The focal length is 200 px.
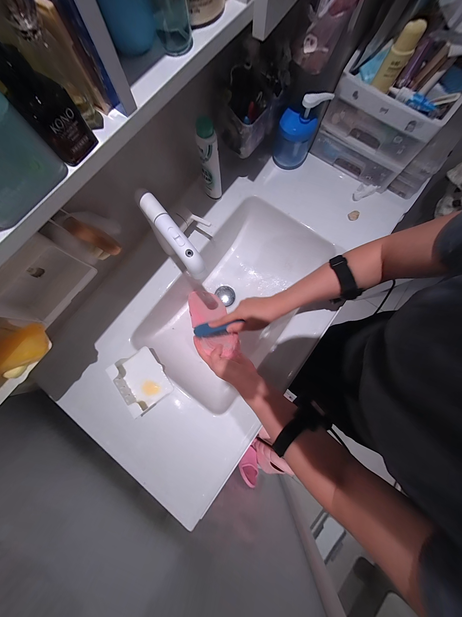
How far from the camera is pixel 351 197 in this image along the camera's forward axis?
534 mm

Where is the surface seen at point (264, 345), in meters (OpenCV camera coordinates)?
(0.101, 0.111, 0.585)

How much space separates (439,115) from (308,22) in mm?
299

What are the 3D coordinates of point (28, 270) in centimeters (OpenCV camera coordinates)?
(-33.6, -6.3, 32.6)

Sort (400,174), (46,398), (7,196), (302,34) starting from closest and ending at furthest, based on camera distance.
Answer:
1. (7,196)
2. (302,34)
3. (46,398)
4. (400,174)

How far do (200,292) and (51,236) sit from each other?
345mm

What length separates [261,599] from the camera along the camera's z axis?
0.496 metres

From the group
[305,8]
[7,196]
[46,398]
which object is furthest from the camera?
[46,398]

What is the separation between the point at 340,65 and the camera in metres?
0.414

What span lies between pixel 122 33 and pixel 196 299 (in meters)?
0.444

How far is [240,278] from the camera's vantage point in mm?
639

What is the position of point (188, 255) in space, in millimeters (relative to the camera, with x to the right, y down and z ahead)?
(-62, -77, 288)

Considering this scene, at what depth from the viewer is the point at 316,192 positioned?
0.550 metres

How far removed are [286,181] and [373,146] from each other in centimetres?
20.6

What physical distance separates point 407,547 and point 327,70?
0.747 m

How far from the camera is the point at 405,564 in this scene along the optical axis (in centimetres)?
16.5

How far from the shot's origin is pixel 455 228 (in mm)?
216

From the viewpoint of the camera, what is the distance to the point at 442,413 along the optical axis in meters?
0.166

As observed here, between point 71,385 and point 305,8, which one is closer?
point 305,8

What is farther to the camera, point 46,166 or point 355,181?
point 355,181

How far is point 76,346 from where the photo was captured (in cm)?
45.2

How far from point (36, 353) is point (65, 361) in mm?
179

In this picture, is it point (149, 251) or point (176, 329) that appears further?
point (176, 329)
